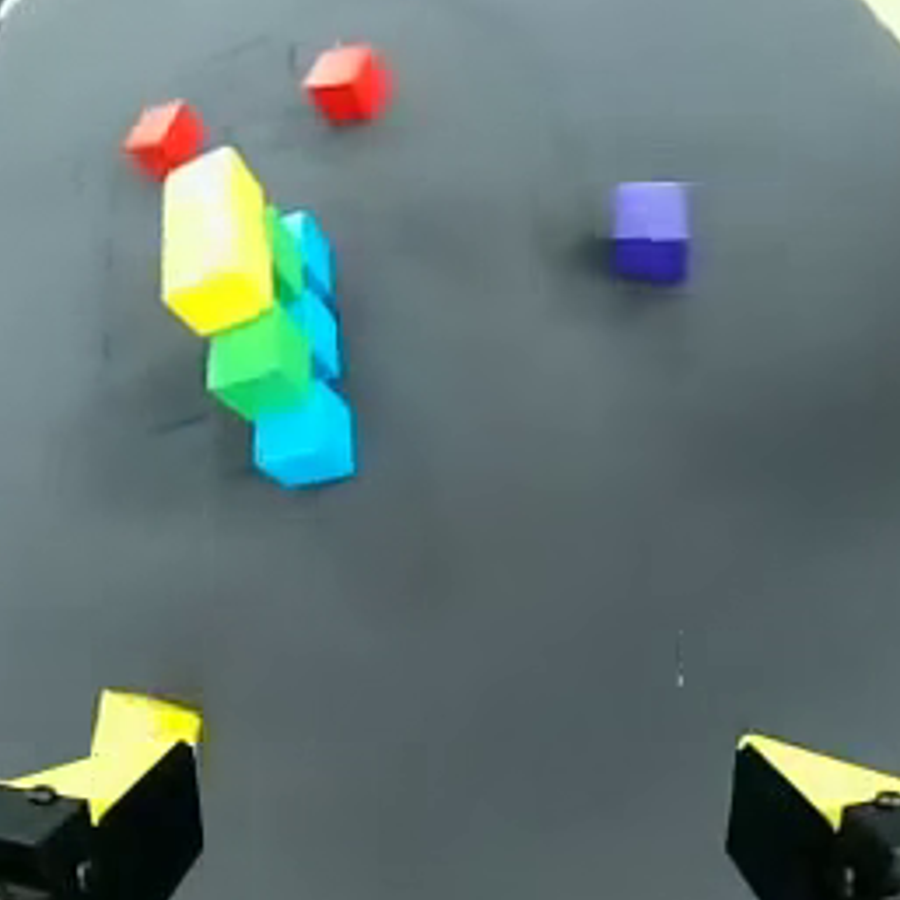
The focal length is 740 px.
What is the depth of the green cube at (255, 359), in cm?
28.0
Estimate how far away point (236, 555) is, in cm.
30.2
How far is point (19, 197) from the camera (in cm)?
43.4
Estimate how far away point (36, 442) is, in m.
0.35
